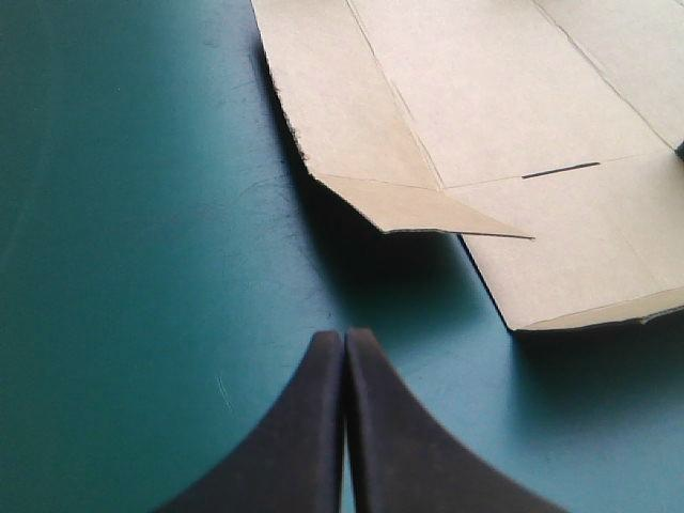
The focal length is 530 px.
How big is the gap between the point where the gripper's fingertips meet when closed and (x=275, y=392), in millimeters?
135

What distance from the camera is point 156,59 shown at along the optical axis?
0.372 m

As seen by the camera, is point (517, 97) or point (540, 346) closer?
point (540, 346)

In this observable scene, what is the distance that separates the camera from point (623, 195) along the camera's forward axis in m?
0.316

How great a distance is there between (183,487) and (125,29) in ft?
1.039

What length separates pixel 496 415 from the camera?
0.793 feet

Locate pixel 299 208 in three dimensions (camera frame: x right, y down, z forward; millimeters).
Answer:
(-22, -12, 304)

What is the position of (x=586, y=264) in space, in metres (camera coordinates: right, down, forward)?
(0.134, 0.019, 0.287)

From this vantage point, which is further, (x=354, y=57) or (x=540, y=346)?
(x=354, y=57)

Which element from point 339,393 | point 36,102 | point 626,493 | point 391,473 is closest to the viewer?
point 391,473

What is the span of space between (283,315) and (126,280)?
0.084m

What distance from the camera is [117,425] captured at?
0.768 ft

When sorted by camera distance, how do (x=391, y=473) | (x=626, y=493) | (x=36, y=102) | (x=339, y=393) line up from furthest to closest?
(x=36, y=102) > (x=626, y=493) > (x=339, y=393) > (x=391, y=473)

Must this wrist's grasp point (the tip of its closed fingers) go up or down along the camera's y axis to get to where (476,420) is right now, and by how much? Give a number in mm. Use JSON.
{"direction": "down", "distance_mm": 54}

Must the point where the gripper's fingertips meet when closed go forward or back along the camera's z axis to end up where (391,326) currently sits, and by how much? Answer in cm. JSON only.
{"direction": "forward", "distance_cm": 14.4}

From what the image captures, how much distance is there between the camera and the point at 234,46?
1.253 feet

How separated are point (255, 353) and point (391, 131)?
0.536 ft

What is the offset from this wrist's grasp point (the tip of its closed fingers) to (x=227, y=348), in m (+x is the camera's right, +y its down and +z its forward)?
(-0.055, 0.026, 0.136)

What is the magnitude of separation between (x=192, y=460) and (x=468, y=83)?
28.6 cm

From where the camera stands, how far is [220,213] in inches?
11.86

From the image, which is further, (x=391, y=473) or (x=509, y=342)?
(x=509, y=342)

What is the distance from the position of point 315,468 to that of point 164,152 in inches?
11.35

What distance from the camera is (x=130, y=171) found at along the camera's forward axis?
0.316 m

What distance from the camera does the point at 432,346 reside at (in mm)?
259

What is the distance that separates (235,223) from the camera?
297 millimetres

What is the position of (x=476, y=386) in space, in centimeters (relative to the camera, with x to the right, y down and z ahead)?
(6.5, 7.3, 24.9)

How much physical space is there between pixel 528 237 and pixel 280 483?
25.3 cm
